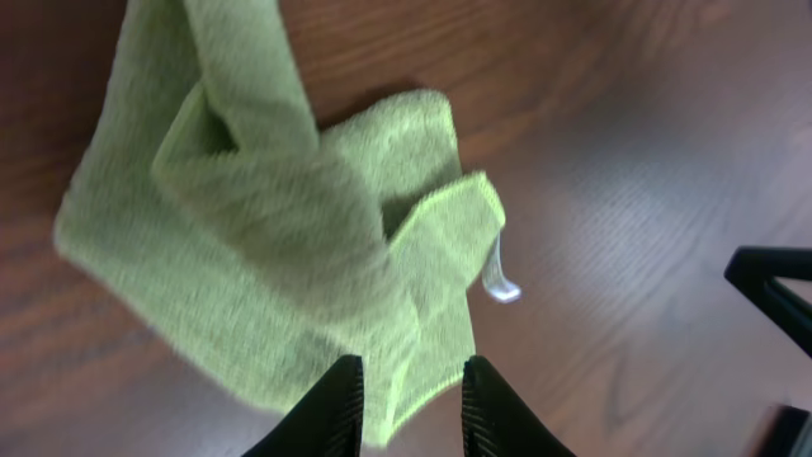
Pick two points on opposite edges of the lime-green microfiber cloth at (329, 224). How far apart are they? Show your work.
Actual size ≈ 17.5 cm
Edges: (91, 144), (476, 274)
Apparent size = √((476 - 91)² + (274 - 144)²) = 406 px
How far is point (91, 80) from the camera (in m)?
0.16
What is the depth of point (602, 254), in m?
0.30
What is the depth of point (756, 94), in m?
0.43
